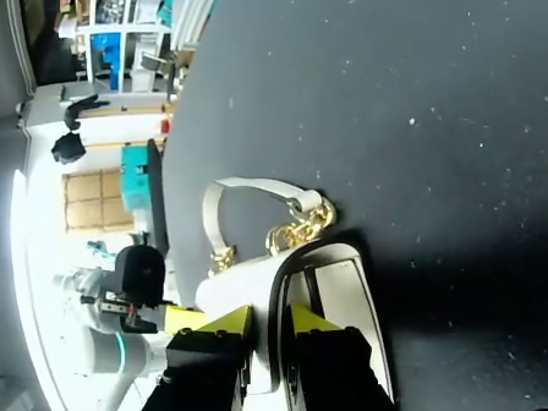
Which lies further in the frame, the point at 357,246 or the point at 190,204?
the point at 190,204

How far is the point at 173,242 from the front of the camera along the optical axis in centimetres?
64.0

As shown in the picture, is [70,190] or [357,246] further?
[70,190]

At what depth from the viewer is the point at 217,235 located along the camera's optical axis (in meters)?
0.29

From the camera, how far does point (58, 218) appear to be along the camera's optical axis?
237.3 cm

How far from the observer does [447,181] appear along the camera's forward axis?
0.08 m

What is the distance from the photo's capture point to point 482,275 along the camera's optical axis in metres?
0.07

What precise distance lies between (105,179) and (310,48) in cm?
342.5

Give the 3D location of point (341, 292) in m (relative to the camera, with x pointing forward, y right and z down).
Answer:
(0.119, 0.033, 0.043)

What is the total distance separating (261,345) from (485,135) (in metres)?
0.12

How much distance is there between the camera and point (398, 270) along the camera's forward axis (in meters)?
0.10

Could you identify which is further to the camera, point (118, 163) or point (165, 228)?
point (118, 163)

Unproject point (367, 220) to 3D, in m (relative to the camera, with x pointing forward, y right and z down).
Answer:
(0.116, 0.044, 0.007)

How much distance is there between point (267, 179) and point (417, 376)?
15.7cm

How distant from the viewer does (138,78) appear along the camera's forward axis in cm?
271.0

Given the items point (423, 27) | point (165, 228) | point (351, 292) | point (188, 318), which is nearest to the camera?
point (423, 27)

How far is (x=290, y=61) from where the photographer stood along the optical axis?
0.15 meters

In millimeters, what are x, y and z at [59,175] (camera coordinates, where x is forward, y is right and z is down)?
(2474, -2759, -398)

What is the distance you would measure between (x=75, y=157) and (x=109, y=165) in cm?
63.7

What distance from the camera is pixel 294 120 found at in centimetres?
15.9

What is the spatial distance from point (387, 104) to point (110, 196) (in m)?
3.39

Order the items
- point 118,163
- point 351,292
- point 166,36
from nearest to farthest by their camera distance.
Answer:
1. point 351,292
2. point 166,36
3. point 118,163

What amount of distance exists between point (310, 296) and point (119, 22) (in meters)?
2.97
